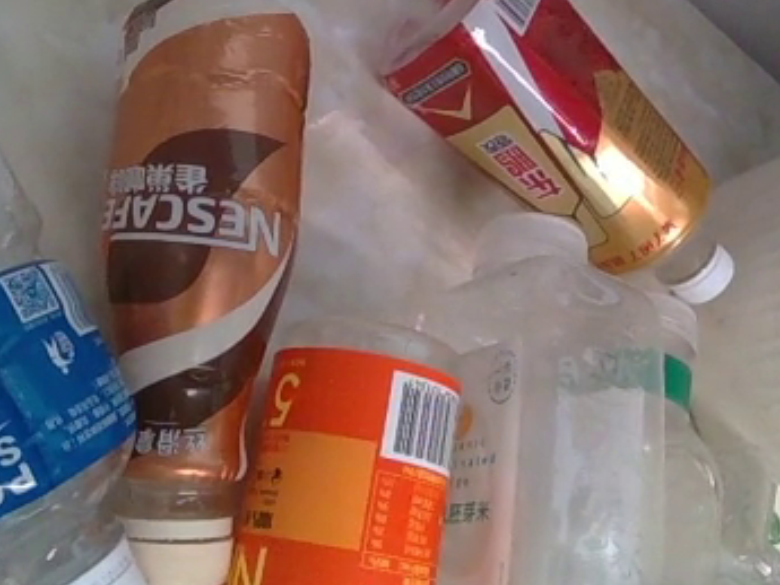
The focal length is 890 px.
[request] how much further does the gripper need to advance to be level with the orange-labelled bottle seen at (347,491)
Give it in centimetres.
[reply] 10.8 centimetres
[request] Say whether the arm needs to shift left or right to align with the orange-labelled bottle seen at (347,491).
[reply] Left
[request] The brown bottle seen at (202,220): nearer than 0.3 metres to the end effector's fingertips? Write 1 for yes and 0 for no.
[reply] 1
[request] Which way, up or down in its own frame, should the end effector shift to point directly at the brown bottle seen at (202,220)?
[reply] Down
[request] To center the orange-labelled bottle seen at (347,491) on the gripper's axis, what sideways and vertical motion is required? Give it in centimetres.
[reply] Left: 1.9 centimetres, then down: 9.9 centimetres
